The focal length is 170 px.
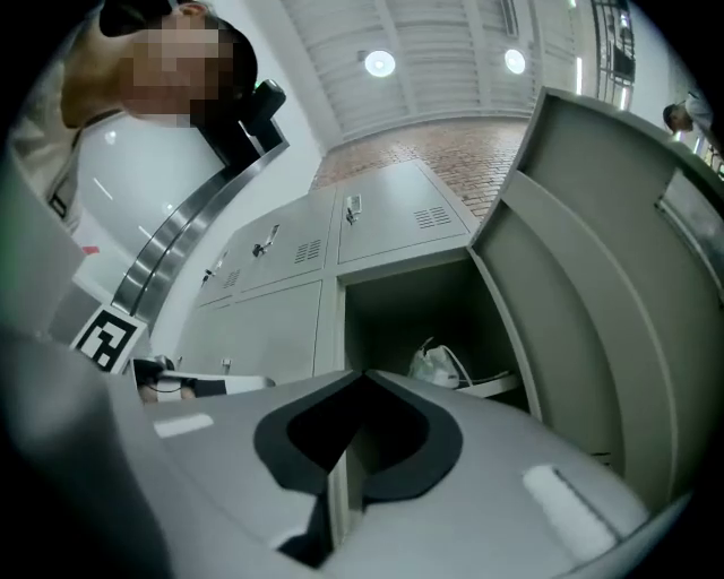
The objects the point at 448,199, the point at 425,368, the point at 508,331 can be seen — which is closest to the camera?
the point at 508,331

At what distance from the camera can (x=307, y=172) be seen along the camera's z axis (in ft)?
6.114

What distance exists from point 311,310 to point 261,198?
3.756 ft

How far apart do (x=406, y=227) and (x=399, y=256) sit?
0.254 ft

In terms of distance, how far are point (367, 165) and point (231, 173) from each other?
53.69 inches

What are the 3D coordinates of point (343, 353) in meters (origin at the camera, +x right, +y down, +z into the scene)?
(-0.031, 0.100, 0.246)

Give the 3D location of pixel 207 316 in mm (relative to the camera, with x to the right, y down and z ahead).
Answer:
(-462, 86, 398)

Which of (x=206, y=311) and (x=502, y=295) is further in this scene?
(x=206, y=311)

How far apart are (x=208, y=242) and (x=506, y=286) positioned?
995 mm

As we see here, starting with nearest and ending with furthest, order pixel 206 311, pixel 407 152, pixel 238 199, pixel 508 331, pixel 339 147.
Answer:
pixel 508 331 → pixel 206 311 → pixel 238 199 → pixel 407 152 → pixel 339 147

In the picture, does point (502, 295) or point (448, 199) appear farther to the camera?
point (448, 199)

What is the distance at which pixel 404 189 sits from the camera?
0.413m

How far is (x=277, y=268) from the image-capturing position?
0.392 m

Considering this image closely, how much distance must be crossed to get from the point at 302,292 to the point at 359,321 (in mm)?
140

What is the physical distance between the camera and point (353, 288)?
1.073 feet

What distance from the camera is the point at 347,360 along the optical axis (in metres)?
0.260

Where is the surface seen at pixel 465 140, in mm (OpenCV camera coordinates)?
(1181, -1704, 1444)

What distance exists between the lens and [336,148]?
2.758 meters

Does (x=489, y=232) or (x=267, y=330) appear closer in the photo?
(x=489, y=232)

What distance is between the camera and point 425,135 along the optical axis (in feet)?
6.049

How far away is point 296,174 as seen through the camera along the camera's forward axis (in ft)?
5.204

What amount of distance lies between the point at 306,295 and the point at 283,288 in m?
0.071

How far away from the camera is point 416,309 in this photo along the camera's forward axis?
0.392 metres
